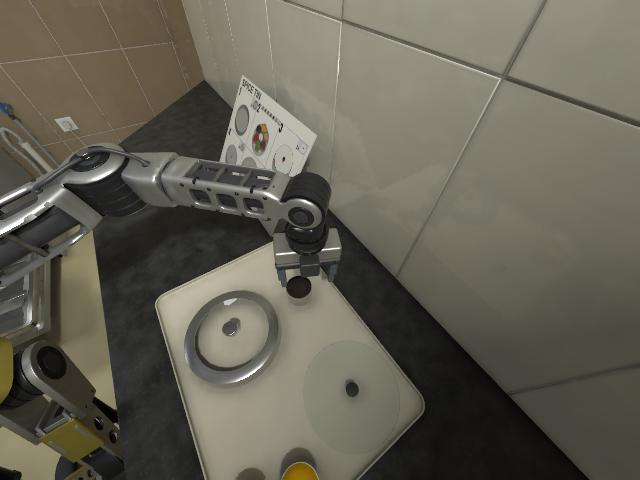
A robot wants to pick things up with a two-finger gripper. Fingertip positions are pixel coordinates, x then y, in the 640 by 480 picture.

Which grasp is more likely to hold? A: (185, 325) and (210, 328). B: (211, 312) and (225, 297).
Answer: A

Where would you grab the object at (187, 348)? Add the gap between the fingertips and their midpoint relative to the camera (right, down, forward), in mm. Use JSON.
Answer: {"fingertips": [[187, 376], [208, 358]], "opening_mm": 45, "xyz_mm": [-238, 249, 484]}

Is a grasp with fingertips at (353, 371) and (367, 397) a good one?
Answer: No

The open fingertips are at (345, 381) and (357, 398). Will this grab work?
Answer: Yes

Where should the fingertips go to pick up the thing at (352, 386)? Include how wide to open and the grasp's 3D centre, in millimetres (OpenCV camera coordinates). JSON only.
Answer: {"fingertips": [[343, 381], [359, 400]], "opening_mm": 43, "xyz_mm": [60, 287, 470]}

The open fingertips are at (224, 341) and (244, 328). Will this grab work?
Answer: Yes

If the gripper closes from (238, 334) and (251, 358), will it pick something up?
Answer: No

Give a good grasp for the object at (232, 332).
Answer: [[223, 341], [243, 324]]

